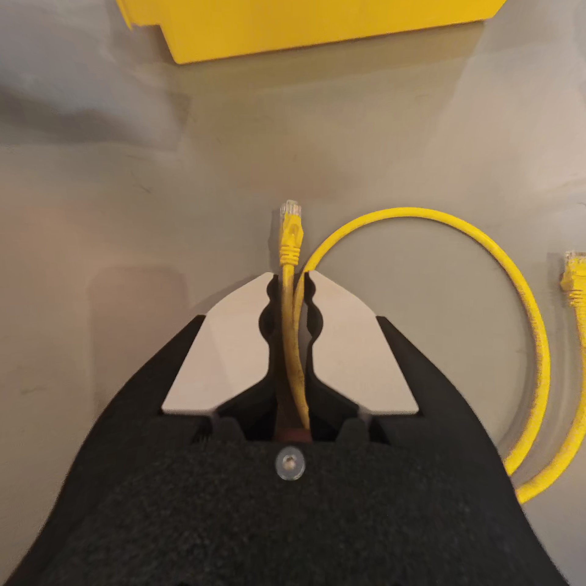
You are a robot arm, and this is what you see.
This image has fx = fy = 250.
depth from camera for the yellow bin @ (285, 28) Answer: 166 millimetres
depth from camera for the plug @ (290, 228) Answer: 141 millimetres
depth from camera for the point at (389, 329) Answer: 89 millimetres
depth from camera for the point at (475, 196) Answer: 179 millimetres
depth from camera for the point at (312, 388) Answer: 71 millimetres
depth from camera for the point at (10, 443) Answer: 121 millimetres
